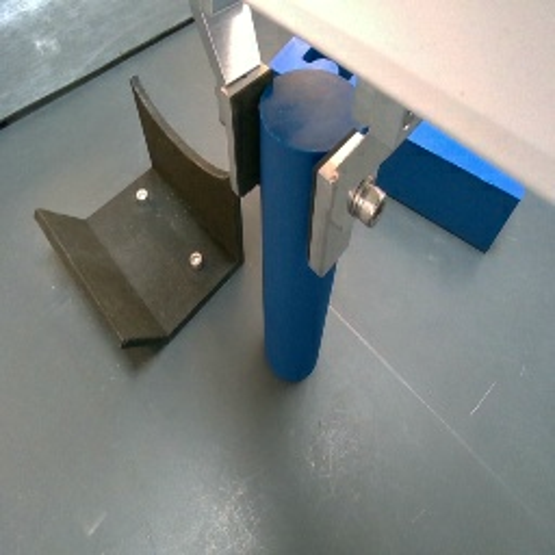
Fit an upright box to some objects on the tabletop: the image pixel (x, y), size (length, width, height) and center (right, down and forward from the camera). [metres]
1. black metal bracket: [155, 254]; [0.117, 0.103, 0.060]; [-0.104, -0.028, 0.253] m

